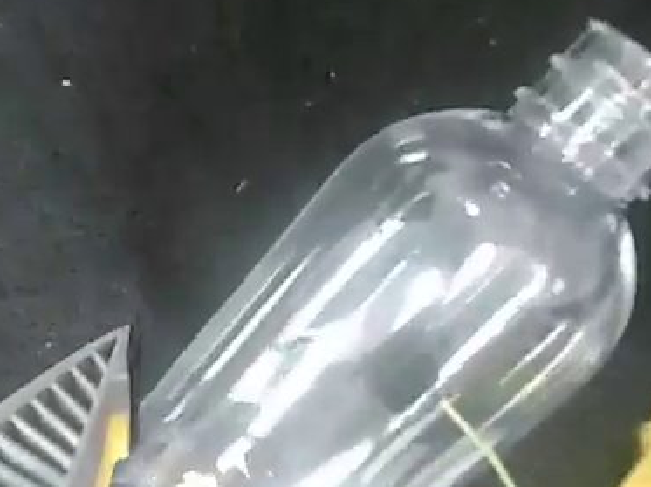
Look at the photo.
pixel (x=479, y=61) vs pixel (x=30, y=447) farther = pixel (x=479, y=61)
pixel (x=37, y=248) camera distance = 13.8 cm
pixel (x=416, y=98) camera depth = 12.4 cm
